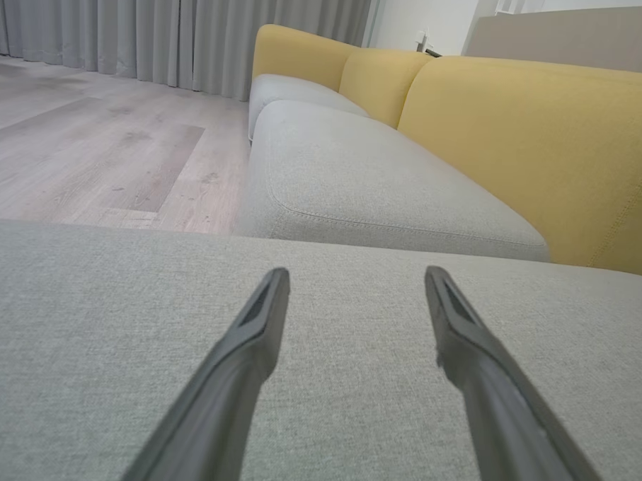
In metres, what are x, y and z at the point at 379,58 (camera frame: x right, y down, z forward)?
(0.313, -0.982, 1.852)

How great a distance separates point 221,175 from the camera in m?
1.487

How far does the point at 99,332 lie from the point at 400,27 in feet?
9.171

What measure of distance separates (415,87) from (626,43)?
2.394ft

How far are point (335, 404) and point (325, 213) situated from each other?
36.0 centimetres

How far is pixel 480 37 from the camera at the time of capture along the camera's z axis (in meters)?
1.526

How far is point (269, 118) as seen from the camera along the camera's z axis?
1.095 meters

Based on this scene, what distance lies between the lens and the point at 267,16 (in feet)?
10.060

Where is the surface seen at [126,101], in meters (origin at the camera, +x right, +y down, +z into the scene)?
(-1.228, -0.882, 2.301)

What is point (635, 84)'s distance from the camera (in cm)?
58.3

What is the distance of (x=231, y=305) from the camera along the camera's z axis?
0.729 feet

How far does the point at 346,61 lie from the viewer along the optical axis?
247.6 centimetres

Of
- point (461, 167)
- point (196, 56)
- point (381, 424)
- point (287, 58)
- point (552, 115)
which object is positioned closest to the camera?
point (381, 424)

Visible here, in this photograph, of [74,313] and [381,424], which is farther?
[74,313]

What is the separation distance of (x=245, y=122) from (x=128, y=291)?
2.498 m

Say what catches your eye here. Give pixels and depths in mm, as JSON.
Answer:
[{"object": "yellow sofa backrest", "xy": [573, 143], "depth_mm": 663}]

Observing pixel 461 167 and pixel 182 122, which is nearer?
pixel 461 167

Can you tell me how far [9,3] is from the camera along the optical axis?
2.741 metres
